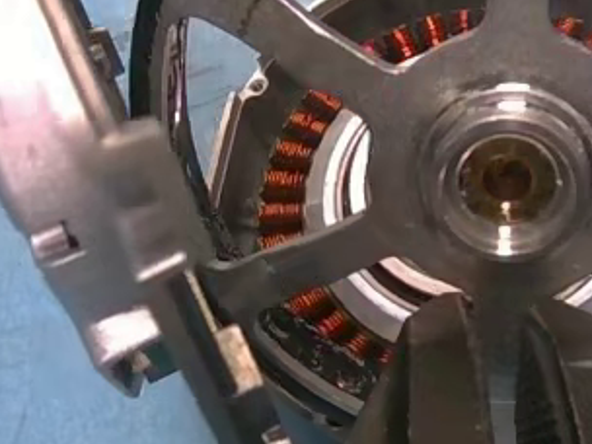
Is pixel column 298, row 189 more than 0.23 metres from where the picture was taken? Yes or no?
No.

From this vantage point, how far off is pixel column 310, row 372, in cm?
Approx. 10.9 centimetres.

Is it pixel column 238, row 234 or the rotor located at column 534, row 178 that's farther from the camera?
Pixel column 238, row 234.

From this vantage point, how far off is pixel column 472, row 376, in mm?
Approx. 73 millimetres.

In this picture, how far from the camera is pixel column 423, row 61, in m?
Approx. 0.084 metres.

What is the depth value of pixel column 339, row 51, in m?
Approx. 0.087 metres.

